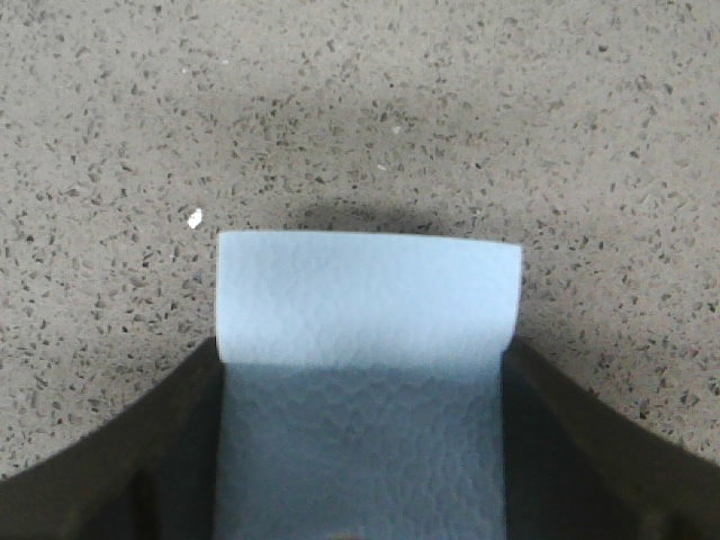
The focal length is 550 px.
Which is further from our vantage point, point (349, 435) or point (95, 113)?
point (95, 113)

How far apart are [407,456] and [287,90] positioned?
119 mm

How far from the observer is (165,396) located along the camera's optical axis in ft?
0.292

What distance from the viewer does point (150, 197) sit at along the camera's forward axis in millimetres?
169

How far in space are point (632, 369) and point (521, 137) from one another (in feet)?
0.255

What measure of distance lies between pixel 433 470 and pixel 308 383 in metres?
0.028

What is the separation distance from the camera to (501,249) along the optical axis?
108 millimetres

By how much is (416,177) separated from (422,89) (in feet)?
0.095

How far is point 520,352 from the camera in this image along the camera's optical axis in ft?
0.339

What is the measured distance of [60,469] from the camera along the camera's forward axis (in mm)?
70

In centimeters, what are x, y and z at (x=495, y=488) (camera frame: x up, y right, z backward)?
(-4.4, 2.5, -10.1)

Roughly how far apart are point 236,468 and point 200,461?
11 mm

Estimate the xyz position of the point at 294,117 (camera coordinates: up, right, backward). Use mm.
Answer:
(40, -21, -174)

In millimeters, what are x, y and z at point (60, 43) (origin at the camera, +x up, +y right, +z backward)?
(63, -95, -175)

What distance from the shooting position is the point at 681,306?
16.9 centimetres

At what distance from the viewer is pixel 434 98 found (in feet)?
0.578

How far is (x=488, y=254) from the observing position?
0.108 m

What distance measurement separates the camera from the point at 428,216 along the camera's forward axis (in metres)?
0.170

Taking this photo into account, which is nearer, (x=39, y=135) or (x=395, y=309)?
(x=395, y=309)

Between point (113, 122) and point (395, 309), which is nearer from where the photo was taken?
point (395, 309)

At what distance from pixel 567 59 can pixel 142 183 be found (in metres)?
0.140
